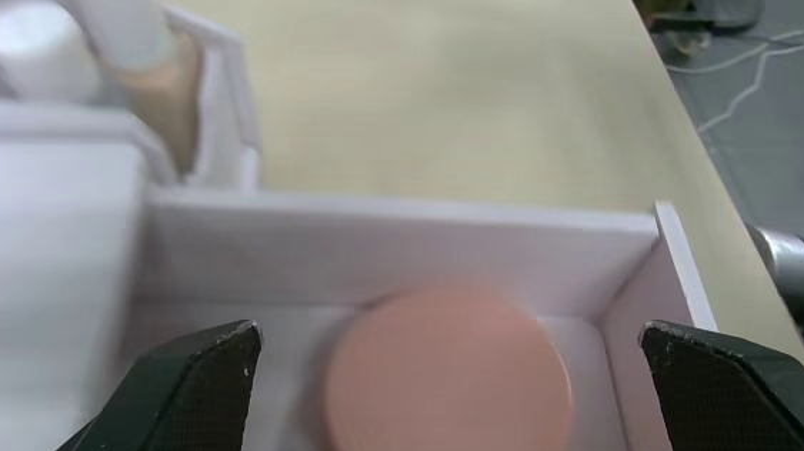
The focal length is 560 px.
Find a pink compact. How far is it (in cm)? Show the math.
Pixel: (449, 400)
Endpoints: (333, 443), (566, 377)
Size in the image = √((566 - 333)² + (443 - 377)²) = 242 px
True size ≈ 5.0 cm
Distance = focal length × true size / size in the image = 560 × 5.0 / 242 = 11.6 cm
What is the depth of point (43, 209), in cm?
11.6
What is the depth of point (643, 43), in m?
0.36
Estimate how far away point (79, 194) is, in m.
0.12
